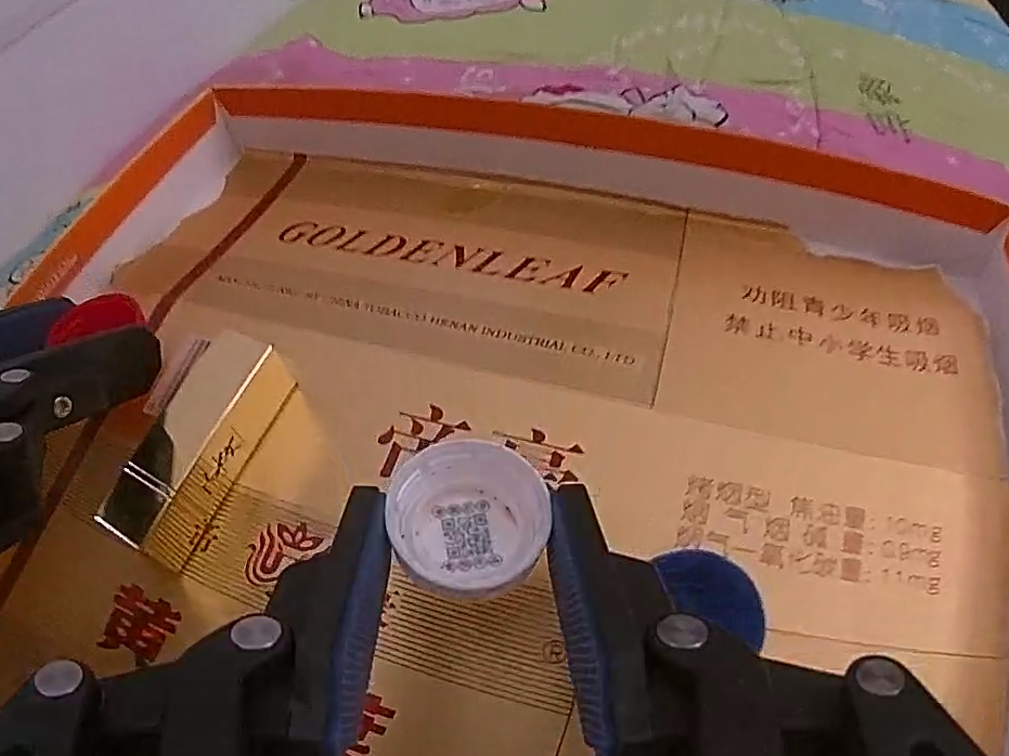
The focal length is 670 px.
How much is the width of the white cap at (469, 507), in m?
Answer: 0.03 meters.
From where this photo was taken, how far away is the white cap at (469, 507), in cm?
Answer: 12 centimeters.
